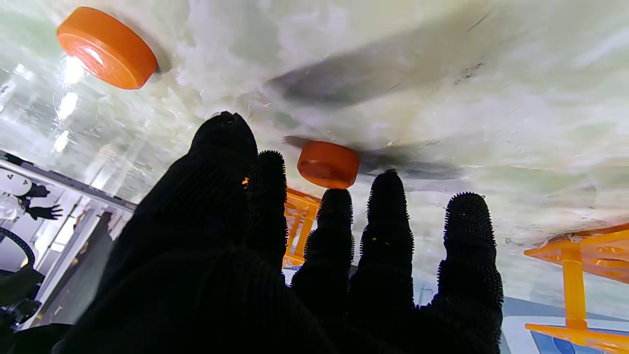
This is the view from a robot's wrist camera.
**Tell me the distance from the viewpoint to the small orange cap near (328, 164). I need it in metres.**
0.14 m

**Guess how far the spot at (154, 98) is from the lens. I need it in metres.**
0.15 m

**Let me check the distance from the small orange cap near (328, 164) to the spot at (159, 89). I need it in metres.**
0.10 m

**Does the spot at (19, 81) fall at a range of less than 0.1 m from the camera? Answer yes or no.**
no

